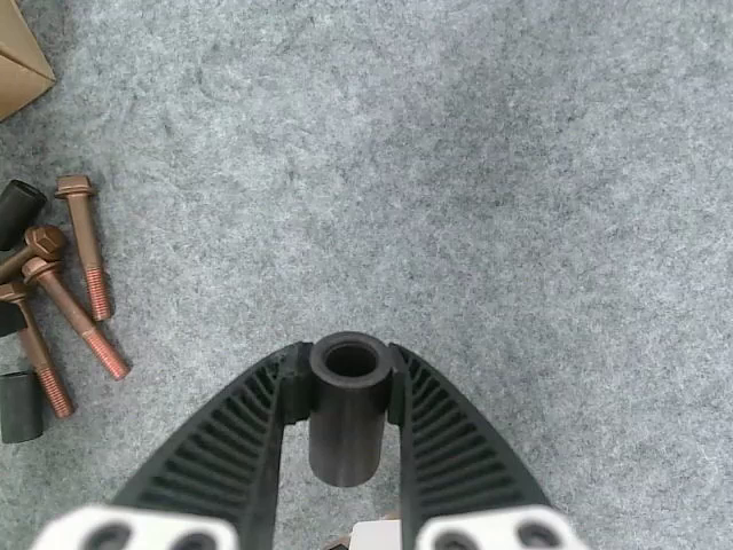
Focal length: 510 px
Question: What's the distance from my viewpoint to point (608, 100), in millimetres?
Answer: 260 mm

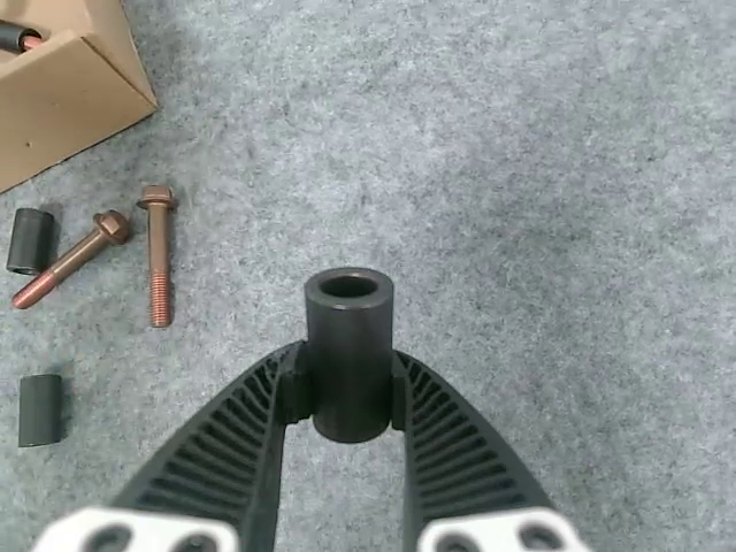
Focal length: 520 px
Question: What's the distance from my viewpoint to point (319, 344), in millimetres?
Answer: 119 mm

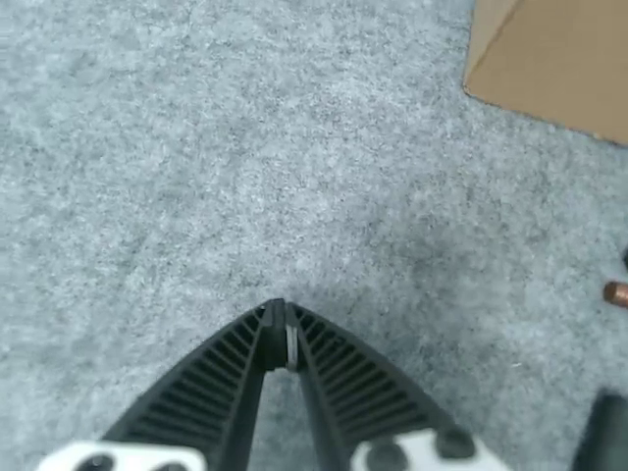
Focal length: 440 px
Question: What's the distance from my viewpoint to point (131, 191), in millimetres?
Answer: 167 mm

